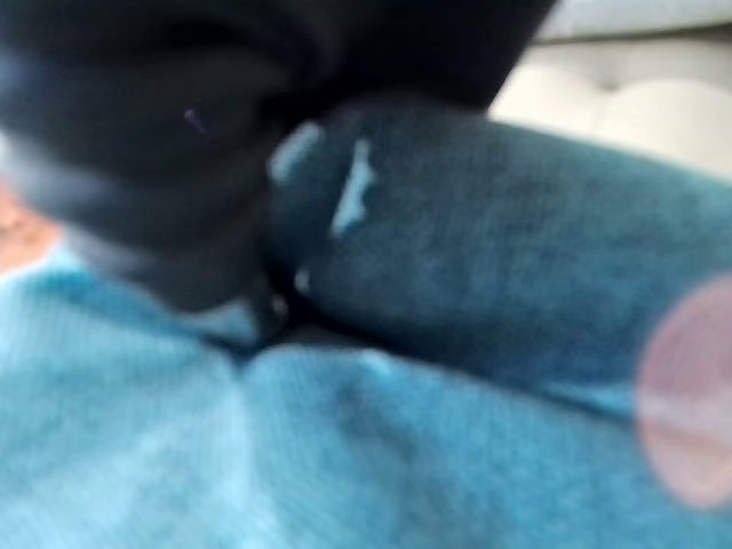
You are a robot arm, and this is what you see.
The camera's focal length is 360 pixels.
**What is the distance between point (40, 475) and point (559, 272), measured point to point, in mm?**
They're about 116 mm apart.

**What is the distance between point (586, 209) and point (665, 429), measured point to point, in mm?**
They're about 44 mm apart.

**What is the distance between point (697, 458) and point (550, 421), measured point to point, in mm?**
They're about 26 mm apart.

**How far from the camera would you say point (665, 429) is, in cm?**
6.8 cm.

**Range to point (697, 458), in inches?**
Estimated at 2.5 in.

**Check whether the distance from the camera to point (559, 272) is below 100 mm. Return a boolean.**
True

